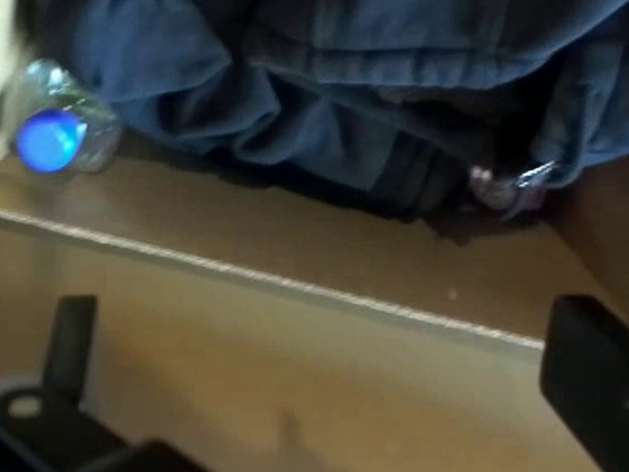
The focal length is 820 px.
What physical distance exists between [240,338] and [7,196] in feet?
0.512

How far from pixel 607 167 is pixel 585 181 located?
20 millimetres

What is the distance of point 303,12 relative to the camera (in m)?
0.423

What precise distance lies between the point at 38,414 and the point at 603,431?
96 millimetres

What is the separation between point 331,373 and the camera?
0.453 metres

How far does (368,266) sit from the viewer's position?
1.681 feet

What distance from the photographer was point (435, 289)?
51.4cm

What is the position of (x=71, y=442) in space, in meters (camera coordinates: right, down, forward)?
(-0.032, 0.027, 0.105)

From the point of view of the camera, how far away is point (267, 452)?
401 millimetres

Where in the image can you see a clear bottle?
(81, 120)

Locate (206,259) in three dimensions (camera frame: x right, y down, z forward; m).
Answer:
(-0.062, 0.014, 0.467)

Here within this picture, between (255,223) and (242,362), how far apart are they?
0.103 metres

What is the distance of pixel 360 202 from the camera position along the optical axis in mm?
555

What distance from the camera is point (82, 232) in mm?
450

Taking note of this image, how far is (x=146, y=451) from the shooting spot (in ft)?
0.316
